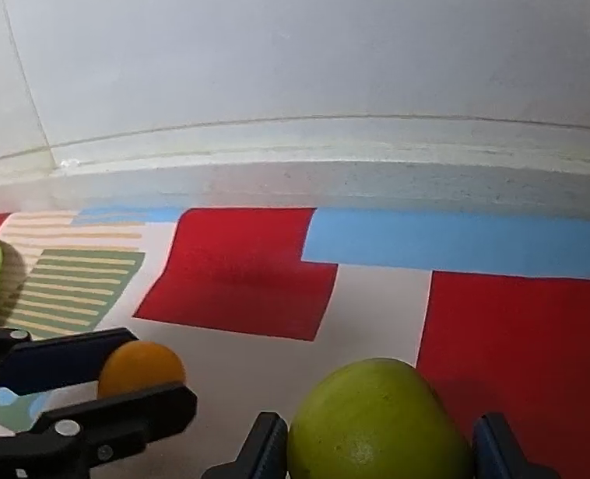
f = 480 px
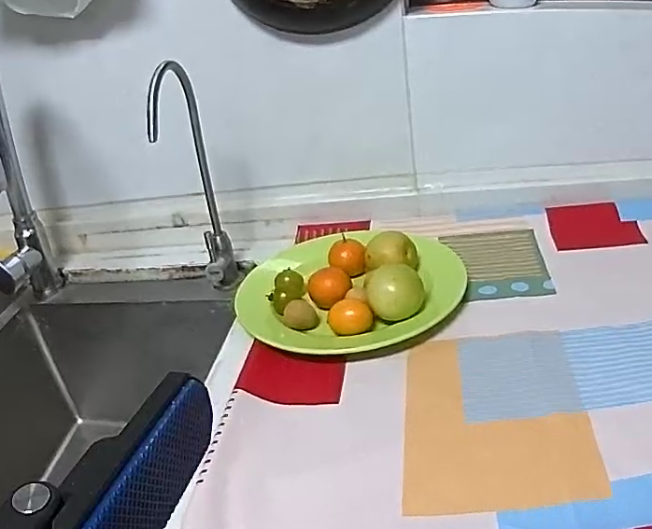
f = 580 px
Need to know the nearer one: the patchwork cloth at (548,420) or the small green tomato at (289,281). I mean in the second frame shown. I'd say the patchwork cloth.
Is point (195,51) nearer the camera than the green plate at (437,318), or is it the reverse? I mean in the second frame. The green plate at (437,318) is in front.
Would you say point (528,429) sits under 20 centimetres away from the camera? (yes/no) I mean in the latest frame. No
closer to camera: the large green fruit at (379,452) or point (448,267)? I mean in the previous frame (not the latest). The large green fruit at (379,452).
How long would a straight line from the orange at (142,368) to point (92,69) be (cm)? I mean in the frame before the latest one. Roughly 22.8 centimetres in a straight line.
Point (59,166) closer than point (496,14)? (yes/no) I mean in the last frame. No
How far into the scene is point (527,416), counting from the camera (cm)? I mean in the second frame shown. Looks like 37.3 centimetres.
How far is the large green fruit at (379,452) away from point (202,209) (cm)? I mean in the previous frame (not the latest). About 22.4 centimetres, straight-line.
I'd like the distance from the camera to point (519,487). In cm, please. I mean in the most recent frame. Its depth is about 32.0 centimetres.
